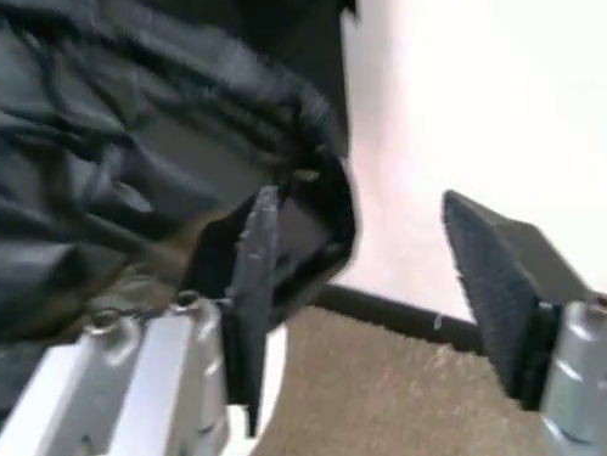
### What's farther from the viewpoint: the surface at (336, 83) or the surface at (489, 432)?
surface at (489, 432)

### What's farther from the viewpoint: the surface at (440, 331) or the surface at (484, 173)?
surface at (440, 331)

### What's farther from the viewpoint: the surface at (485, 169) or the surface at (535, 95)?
surface at (485, 169)

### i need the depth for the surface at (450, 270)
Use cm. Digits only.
51.4

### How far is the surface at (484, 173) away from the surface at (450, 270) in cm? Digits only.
13.6

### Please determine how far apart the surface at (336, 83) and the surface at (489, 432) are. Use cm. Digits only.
41.7

